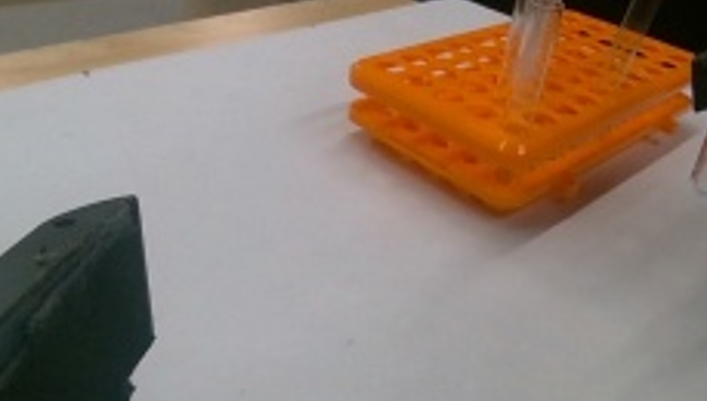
the spot at pixel (331,282) z distance from camera (centimetres):
30
depth reading for the spot at pixel (575,384) (centimetres):
26
farther target (the spot at pixel (304,60), the spot at pixel (263,331)):
spot at pixel (304,60)
